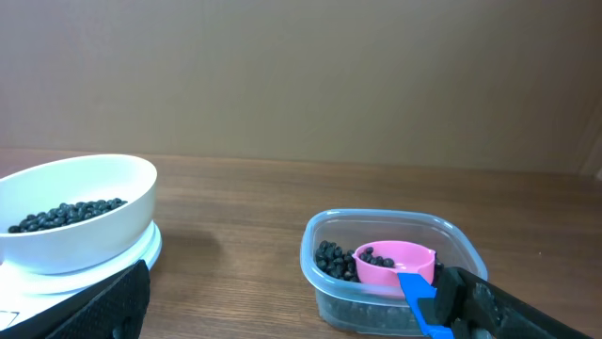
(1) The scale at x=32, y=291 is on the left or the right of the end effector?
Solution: left
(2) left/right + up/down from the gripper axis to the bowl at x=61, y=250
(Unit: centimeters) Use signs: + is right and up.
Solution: -20.5, -10.1
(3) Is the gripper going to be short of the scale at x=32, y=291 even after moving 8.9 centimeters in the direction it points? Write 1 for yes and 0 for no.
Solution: 1
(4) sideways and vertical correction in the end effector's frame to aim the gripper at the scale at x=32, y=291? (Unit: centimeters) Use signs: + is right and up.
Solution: -24.5, -14.7
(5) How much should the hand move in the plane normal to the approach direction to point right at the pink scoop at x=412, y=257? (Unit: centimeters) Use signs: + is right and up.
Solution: 11.7, -14.1
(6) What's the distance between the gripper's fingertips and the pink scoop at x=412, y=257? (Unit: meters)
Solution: 0.254
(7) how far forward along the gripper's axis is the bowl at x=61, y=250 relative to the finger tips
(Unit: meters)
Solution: 0.135
